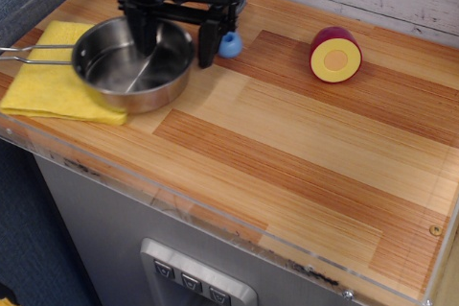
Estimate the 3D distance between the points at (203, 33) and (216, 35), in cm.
1.0
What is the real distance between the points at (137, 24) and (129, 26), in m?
0.008
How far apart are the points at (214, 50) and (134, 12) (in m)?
0.07
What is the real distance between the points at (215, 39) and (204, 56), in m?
0.02
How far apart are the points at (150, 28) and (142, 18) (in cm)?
2.6
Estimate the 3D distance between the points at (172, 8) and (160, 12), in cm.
1.2
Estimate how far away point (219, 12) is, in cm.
46.1
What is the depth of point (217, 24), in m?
0.46
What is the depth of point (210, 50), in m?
0.48
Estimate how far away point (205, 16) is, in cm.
46.7
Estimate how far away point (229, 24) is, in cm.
46.6
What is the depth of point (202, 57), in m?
0.48
